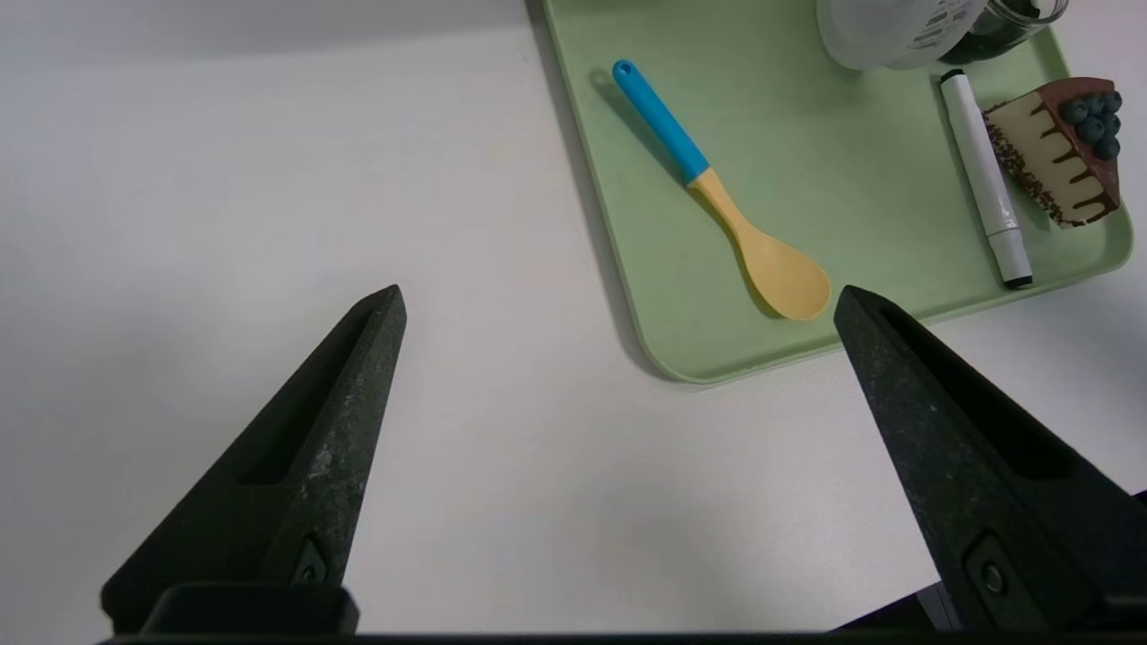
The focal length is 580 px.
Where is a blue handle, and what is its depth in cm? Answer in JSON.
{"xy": [691, 159], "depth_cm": 32.6}
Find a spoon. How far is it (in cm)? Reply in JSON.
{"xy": [790, 279], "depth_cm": 33.5}
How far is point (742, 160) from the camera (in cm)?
35.0
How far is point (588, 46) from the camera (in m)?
0.34
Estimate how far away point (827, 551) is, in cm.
31.6
